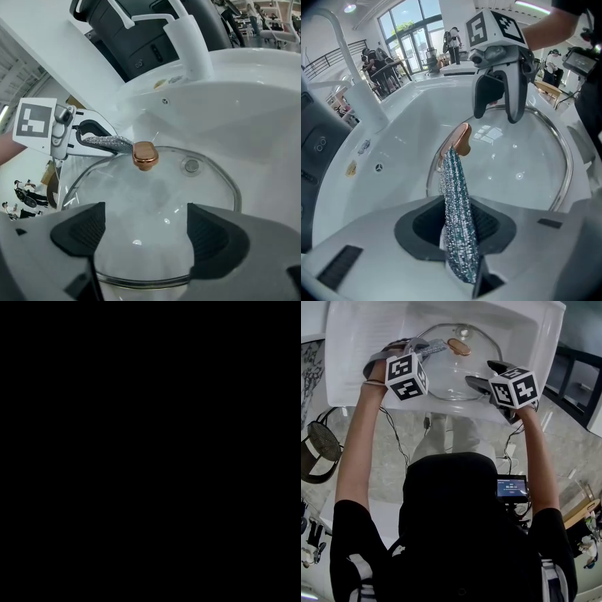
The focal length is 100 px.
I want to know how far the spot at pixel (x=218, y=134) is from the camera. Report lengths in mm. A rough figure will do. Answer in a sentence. The camera sees the spot at pixel (x=218, y=134) at a depth of 205 millimeters.
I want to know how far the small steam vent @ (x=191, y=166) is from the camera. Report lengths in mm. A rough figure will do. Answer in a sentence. The camera sees the small steam vent @ (x=191, y=166) at a depth of 260 millimeters.
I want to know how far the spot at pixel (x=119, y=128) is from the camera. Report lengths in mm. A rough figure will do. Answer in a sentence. The camera sees the spot at pixel (x=119, y=128) at a depth of 350 millimeters.
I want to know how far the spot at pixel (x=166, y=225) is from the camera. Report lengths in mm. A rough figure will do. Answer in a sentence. The camera sees the spot at pixel (x=166, y=225) at a depth of 190 millimeters.
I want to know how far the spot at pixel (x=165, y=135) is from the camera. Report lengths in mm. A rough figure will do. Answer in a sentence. The camera sees the spot at pixel (x=165, y=135) at a depth of 342 millimeters.
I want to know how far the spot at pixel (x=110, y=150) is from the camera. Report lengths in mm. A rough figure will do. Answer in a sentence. The camera sees the spot at pixel (x=110, y=150) at a depth of 207 millimeters.
